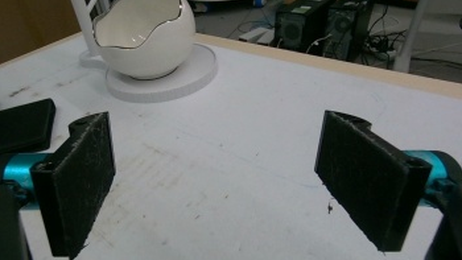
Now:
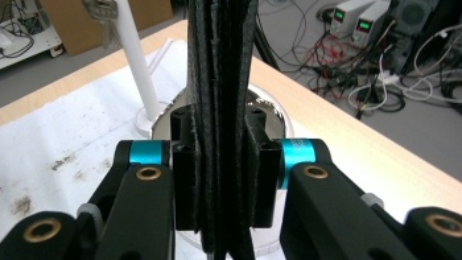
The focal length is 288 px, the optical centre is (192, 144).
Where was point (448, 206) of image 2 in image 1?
[300, 59]
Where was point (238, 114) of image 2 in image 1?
moved
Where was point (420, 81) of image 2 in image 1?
hidden
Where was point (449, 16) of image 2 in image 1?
[316, 31]
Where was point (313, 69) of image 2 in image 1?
hidden
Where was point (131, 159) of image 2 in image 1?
moved
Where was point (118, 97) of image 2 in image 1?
[62, 55]
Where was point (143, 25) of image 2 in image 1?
hidden
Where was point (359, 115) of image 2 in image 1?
hidden
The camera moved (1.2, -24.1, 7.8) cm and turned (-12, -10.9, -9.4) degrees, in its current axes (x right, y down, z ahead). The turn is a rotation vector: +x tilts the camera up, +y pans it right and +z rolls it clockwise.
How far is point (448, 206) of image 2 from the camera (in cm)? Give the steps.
Same point in image 1: (300, 59)
Lens distortion: small
Corrected for the turn = (300, 59) rotated by (12, 10.9, 9.4) degrees = (403, 3)
Parallax in y = 3 - 206 = -203 px
Pixels from centre = 3 - 144 = -141 px
Depth = (focal length * move down - pixels from centre * move ahead) / parallax = (288 * (-24.1) - (-141) * 7.8) / (-203) = (-6940.8 - (-1099.8)) / (-203) = -5841 / (-203) = 28.8 cm
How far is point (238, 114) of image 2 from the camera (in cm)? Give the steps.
Same point in image 1: it moved, so can't triangulate
Estimated depth ≈ 8.6 cm
